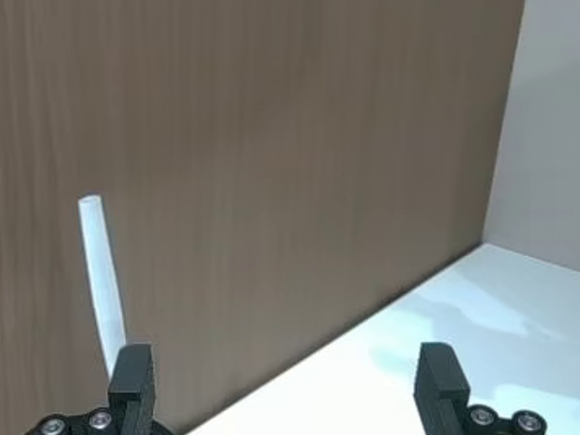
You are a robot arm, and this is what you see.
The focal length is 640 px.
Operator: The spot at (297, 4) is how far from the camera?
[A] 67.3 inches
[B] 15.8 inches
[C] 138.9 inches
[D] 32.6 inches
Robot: B
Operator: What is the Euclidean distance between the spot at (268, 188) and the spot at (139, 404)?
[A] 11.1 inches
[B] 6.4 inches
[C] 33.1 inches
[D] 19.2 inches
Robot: A
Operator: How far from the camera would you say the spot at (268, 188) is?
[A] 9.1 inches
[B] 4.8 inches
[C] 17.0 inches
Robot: C
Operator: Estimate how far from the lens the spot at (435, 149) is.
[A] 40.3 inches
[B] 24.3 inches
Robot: B
